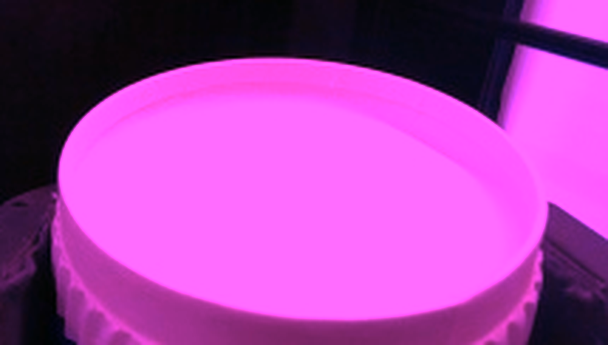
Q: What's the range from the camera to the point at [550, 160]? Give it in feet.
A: 5.9 ft
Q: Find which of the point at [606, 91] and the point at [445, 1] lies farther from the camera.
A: The point at [606, 91]
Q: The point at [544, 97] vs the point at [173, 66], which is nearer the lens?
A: The point at [173, 66]
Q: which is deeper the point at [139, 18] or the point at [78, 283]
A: The point at [139, 18]
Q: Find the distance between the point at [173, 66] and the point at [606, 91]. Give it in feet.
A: 3.6 ft
